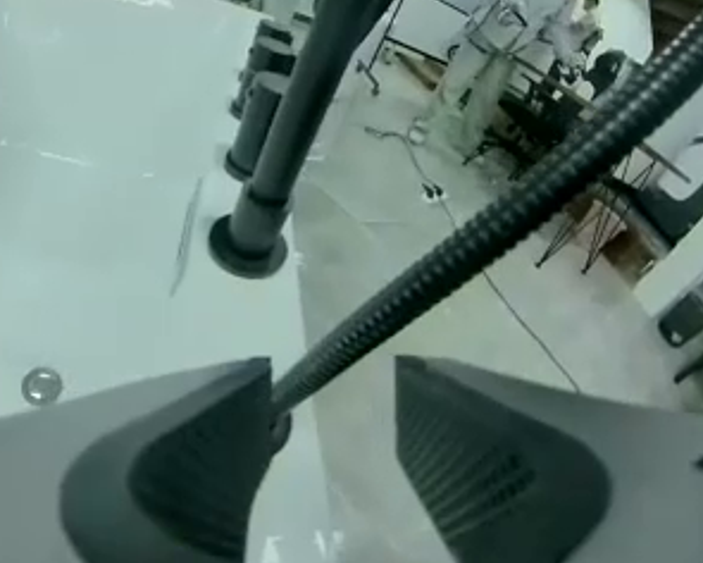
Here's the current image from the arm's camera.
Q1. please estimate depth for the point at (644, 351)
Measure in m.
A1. around 1.508 m

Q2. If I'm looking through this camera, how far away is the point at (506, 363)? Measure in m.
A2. around 1.083 m

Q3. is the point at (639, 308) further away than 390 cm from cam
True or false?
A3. false

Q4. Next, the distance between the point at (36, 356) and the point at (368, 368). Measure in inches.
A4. around 26.4 in

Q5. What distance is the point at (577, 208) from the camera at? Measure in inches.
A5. around 84.4 in

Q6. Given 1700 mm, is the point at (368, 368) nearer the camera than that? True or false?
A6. true

